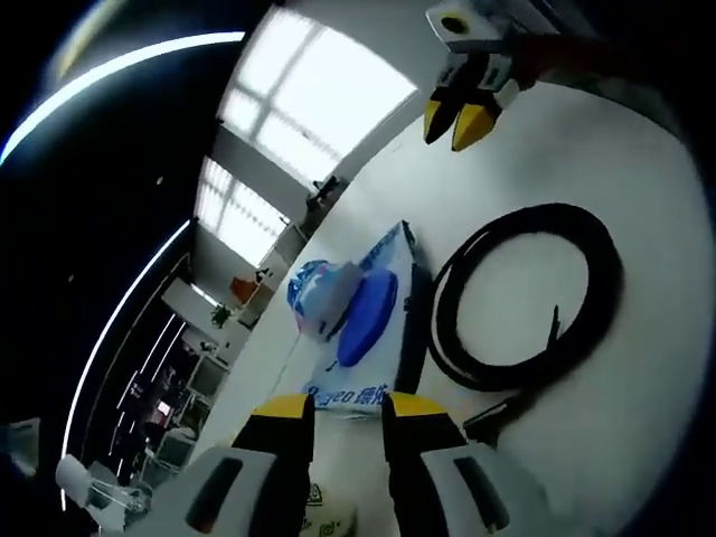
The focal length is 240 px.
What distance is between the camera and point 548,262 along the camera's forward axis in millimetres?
114

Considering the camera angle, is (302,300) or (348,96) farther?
(348,96)

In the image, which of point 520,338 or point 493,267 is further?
point 493,267

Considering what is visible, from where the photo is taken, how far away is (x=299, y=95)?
70.81 inches

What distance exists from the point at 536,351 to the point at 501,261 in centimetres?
8.0

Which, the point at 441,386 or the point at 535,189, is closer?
the point at 441,386

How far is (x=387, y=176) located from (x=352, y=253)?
0.409 metres

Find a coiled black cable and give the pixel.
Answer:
(526, 297)

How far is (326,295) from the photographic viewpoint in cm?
28.0

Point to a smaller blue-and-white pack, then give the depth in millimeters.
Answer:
(318, 293), 283 millimeters

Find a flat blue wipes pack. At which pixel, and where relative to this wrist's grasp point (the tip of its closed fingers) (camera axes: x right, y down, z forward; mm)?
(364,324), offset (11, -13, 89)

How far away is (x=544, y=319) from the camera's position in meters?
0.099

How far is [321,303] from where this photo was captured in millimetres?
281

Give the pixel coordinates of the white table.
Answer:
(627,448)

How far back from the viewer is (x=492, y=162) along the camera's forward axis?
0.790 ft

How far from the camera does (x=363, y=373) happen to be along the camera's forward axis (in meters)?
0.176

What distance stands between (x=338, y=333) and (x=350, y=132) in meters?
2.350

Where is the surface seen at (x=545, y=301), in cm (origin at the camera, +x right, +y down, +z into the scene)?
(11.0, 1.0, 10.4)

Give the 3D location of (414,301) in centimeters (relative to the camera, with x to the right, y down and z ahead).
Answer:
(4.6, 1.4, 18.2)

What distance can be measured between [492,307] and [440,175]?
305mm

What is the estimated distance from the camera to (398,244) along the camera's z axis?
250 mm
